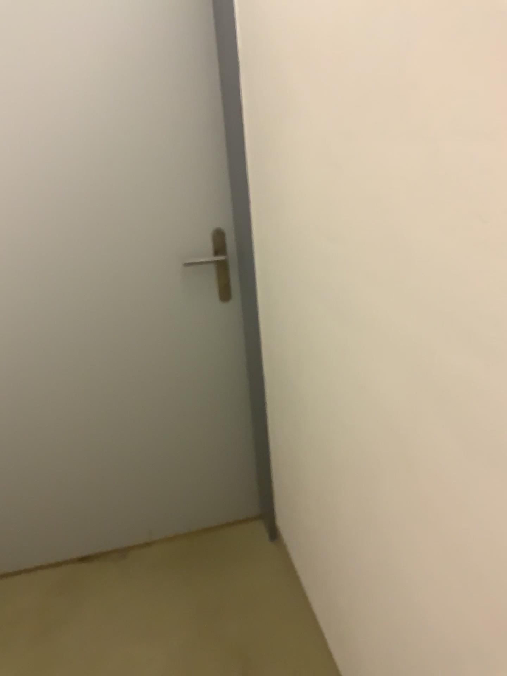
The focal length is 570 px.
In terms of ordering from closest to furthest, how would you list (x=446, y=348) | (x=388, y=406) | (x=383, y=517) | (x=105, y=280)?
(x=446, y=348) → (x=388, y=406) → (x=383, y=517) → (x=105, y=280)

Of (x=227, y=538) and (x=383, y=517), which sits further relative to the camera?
(x=227, y=538)

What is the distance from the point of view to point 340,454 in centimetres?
116

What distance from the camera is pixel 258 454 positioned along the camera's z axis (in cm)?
200

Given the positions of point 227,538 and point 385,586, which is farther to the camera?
point 227,538

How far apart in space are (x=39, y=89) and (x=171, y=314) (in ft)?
2.33

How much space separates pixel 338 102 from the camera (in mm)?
909

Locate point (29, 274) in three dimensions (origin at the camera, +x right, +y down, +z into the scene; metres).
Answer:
(-0.64, -0.16, 1.63)

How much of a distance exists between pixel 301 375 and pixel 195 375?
609 mm

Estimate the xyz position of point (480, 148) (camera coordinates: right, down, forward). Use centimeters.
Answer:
(23, -18, 57)

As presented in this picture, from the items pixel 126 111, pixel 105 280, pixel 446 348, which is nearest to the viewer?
pixel 446 348

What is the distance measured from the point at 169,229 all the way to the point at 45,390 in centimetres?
63

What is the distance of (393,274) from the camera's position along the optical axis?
808 millimetres

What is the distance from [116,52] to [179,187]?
0.38 m

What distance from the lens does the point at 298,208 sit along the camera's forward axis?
119 cm

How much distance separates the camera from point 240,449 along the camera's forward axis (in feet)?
6.57

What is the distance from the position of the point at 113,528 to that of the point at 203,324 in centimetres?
80

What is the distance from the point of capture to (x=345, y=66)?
857 mm

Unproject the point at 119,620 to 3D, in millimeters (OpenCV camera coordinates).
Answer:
(-408, 887, 1741)

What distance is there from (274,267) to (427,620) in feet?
2.79

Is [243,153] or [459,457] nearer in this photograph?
[459,457]

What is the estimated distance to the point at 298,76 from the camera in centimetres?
106

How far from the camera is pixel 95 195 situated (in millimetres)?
1595
